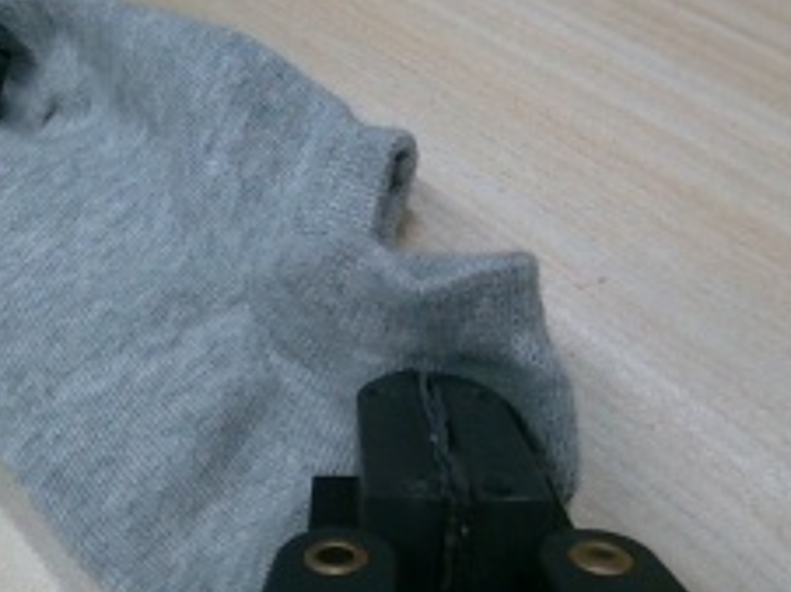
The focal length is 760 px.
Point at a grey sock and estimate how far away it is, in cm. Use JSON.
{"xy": [141, 278], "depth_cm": 12.9}
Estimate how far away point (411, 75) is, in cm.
15.3
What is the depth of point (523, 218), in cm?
13.5
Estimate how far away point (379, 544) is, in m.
0.072
